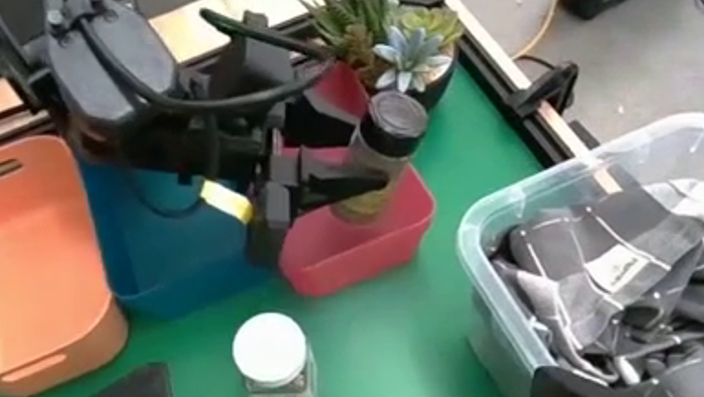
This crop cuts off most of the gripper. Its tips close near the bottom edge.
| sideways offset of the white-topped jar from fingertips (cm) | left: 2.9 |
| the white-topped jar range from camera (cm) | 37.0 |
